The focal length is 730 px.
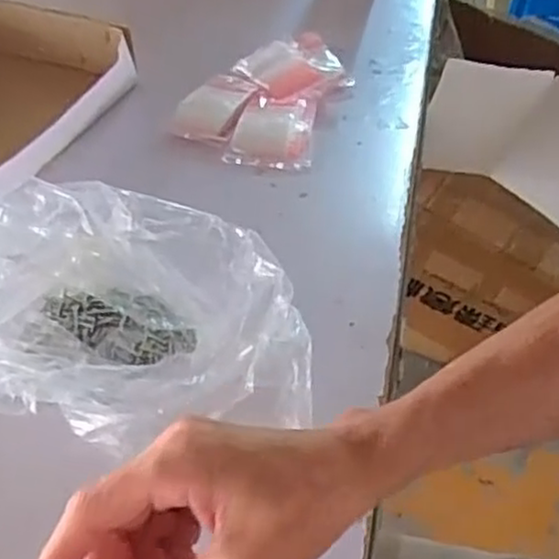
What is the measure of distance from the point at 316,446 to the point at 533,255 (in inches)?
32.45

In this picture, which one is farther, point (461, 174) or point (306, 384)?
point (461, 174)

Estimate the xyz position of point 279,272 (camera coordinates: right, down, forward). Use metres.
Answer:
(0.000, -0.004, 0.474)

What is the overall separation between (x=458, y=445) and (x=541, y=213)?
736mm

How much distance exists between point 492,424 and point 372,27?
58.6cm

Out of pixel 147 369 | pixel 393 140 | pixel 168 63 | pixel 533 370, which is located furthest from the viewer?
pixel 168 63

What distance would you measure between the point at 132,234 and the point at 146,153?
0.577 feet

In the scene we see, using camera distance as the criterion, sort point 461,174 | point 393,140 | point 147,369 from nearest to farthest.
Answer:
1. point 147,369
2. point 393,140
3. point 461,174

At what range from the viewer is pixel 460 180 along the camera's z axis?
100.1 centimetres

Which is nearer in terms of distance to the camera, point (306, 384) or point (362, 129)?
point (306, 384)

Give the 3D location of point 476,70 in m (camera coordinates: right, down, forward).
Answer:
(0.214, -0.227, 0.771)

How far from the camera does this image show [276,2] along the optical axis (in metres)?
1.09

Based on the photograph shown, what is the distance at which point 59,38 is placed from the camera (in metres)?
0.78

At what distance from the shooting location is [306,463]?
0.31 meters

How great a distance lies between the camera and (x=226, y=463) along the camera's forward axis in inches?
11.87

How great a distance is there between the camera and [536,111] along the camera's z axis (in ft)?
2.84

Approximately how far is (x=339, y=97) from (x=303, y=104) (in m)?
0.05

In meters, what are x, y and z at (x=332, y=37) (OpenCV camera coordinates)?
(0.082, -0.372, 1.111)

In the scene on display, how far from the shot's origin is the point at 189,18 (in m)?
1.14

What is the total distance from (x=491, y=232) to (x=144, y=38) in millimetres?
638

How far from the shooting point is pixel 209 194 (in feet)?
2.17

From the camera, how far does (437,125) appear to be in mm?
839

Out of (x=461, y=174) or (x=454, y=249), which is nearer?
(x=461, y=174)
